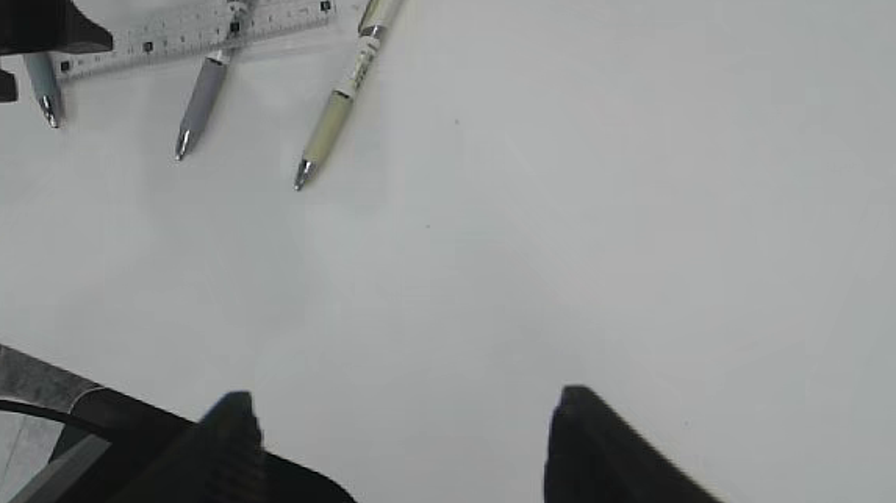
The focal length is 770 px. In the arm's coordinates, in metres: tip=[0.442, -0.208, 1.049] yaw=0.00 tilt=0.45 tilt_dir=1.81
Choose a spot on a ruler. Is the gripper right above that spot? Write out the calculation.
Ruler: at (299, 5)
Spot straight below the gripper: (452, 305)
Gap right in the picture ≈ -0.080 m
Gap up in the picture ≈ 0.159 m
Picture right, in the arm's axes = (cos(yaw), sin(yaw)) = (cos(0.00), sin(0.00)) = (1.000, 0.000)
Picture up, in the arm's axes = (-sin(yaw), cos(yaw)) = (0.000, 1.000)
Move = gap right · picture right + gap up · picture up = -0.080 · (1.000, 0.000) + 0.159 · (0.000, 1.000) = (-0.080, 0.159) m
New position = tip + move = (0.442, -0.208) + (-0.080, 0.159) = (0.362, -0.049) m
Length of the move = √((-0.080)² + 0.159²) = 0.178 m
Lined up (within 0.02 m)? 0.178 ≥ 0.02, so no
